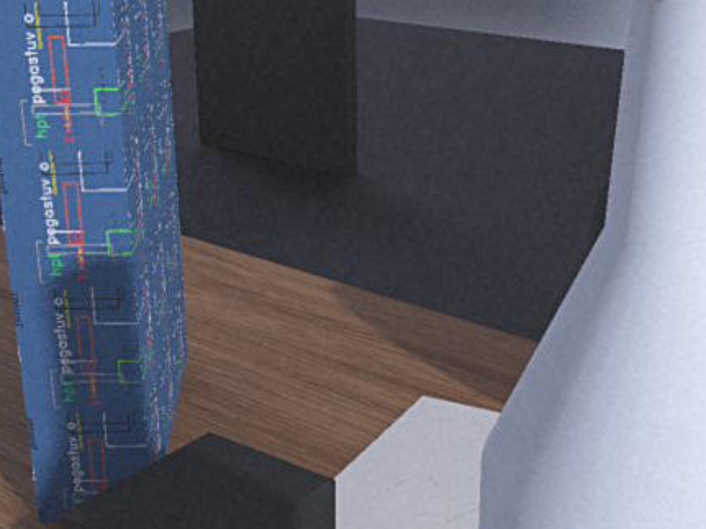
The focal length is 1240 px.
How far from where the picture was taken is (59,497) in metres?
0.577

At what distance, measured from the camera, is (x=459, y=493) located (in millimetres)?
605

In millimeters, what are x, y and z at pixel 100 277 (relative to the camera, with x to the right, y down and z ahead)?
(-110, 6, 540)

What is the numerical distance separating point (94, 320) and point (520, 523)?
1.124ft

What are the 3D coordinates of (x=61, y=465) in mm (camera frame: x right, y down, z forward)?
(-136, 94, 571)

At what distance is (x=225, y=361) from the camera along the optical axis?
0.755 m

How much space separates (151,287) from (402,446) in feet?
0.519

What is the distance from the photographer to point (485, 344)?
2.544 ft

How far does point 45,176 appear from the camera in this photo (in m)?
0.524

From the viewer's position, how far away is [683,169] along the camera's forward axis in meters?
0.220

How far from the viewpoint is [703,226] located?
0.729 feet

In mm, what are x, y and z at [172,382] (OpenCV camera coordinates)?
(-99, 65, 678)

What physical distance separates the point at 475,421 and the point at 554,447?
445mm

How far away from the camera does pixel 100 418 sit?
1.850 feet

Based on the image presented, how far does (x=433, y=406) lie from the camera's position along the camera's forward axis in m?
0.694
